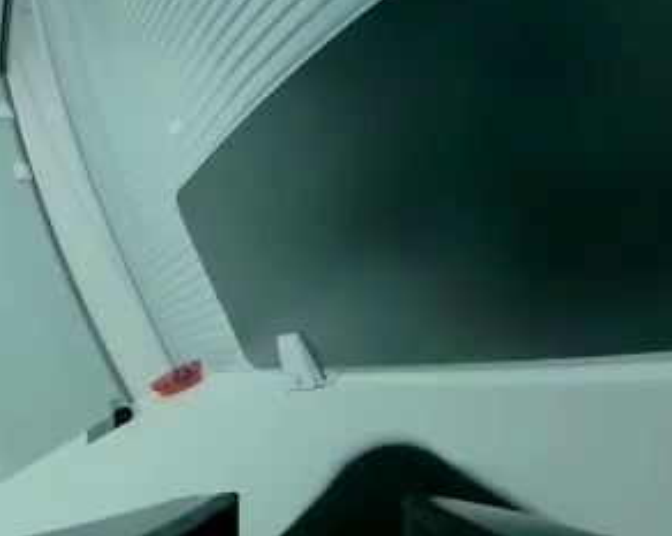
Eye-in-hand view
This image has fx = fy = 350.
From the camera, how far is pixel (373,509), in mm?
131 mm
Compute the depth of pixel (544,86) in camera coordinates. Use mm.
154 mm
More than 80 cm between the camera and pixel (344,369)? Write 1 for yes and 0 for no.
0
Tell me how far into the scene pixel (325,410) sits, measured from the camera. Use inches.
10.8 in
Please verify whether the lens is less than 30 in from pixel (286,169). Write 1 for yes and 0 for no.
1
